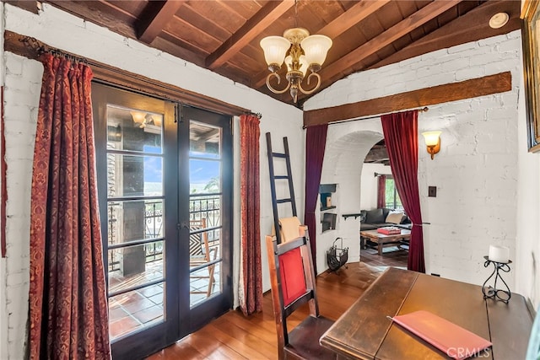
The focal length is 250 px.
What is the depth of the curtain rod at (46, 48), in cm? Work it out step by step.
Endpoints: (22, 38), (88, 64)
Actual size ≈ 39.6 cm
Apparent size = √((88 - 22)² + (64 - 38)²) = 71 px
Depth = focal length × actual size / apparent size = 250 × 39.6 / 71 = 139.4 cm
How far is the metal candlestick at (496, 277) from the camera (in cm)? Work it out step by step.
Endpoints: (509, 260), (505, 303)
Actual size ≈ 24.8 cm
Apparent size = √((509 - 505)² + (303 - 260)²) = 43 px
Depth = focal length × actual size / apparent size = 250 × 24.8 / 43 = 144.2 cm
